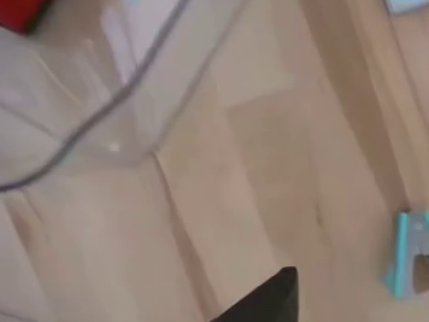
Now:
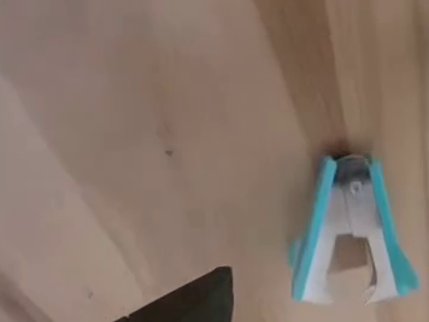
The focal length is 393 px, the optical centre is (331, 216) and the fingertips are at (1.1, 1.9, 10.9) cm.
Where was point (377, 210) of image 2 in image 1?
out of view
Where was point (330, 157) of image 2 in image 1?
[403, 212]
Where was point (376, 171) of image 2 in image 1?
[428, 215]
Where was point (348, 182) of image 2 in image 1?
[415, 224]
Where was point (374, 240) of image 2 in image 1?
out of view
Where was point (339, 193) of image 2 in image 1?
[411, 230]
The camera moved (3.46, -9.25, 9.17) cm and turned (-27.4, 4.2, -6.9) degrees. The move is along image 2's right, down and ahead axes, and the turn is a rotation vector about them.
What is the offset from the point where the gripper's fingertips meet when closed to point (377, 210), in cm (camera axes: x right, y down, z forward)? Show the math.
Match in image 1: out of view, so can't triangulate
Estimated depth: about 13.5 cm
Right of the camera = (x - centre x) * depth / focal length = (377 - 331) * 13.5 / 393 = 1.6 cm
Down from the camera = (y - centre y) * depth / focal length = (210 - 216) * 13.5 / 393 = -0.2 cm
From the fingertips = (right, down, depth) - fingertips = (1.6, -0.2, 13.5) - (1.1, 1.9, 10.9) = (0.5, -2.1, 2.6) cm
Between the fingers? no
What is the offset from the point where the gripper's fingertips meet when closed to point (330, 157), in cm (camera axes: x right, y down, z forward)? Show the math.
Match in image 1: (403, 212)
Lens distortion: small
Without the rotation = (403, 212) rotated by (27.4, -4.2, 6.9) degrees = (393, 18)
Parallax in y = 18 - 157 = -139 px
Pixels from centre = 18 - 216 = -198 px
Depth = (focal length * move down - pixels from centre * move ahead) / parallax = (393 * (-9.25) - (-198) * 9.17) / (-139) = (-3635.25 - (-1815.66)) / (-139) = -1819.59 / (-139) = 13.1 cm
Right of the camera = (x - centre x) * depth / focal length = (330 - 331) * 13.1 / 393 = 0.0 cm
Down from the camera = (y - centre y) * depth / focal length = (157 - 216) * 13.1 / 393 = -2.0 cm
From the fingertips = (right, down, depth) - fingertips = (0.0, -2.0, 13.1) - (1.1, 1.9, 10.9) = (-1.1, -3.9, 2.2) cm
Between the fingers? no
